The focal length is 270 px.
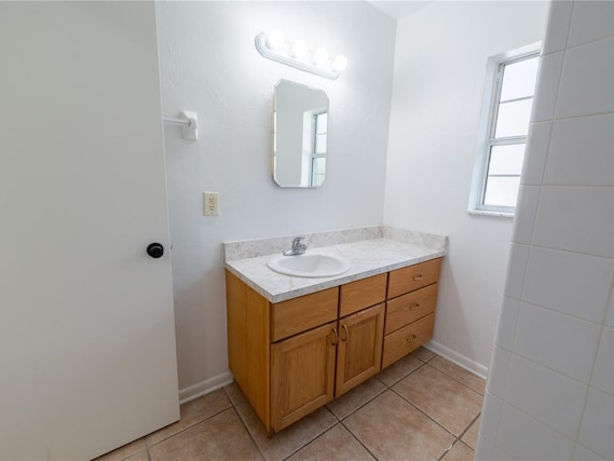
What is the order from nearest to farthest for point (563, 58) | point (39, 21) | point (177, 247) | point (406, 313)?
1. point (563, 58)
2. point (39, 21)
3. point (177, 247)
4. point (406, 313)

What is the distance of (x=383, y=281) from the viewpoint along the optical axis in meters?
1.54

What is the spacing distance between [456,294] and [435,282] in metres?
0.15

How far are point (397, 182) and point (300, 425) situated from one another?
1.71 m

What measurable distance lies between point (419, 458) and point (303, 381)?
2.06 ft

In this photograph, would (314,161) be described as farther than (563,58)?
Yes

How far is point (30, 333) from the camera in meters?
1.04

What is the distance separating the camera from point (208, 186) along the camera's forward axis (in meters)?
1.44

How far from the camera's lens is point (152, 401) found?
1.33m

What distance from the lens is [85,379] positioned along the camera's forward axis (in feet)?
3.79

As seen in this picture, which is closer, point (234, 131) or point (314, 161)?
point (234, 131)

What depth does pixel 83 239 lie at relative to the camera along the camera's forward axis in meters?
1.08

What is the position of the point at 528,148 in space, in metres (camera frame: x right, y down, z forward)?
(0.48, -0.18, 0.59)

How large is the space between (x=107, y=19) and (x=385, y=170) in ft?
5.97

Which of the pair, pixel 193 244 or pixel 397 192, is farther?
pixel 397 192

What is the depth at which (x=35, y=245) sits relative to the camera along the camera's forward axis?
1008 mm

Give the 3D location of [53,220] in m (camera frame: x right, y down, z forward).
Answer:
(-0.93, -0.04, 1.02)

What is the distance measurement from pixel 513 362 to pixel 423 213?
4.75 ft

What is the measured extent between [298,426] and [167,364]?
73 cm

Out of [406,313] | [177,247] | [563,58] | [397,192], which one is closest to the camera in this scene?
[563,58]

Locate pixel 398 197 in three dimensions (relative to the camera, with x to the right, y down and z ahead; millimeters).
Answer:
(715, -260, 2123)

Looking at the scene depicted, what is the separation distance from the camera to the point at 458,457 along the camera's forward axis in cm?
126

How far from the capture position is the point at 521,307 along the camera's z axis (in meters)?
0.62
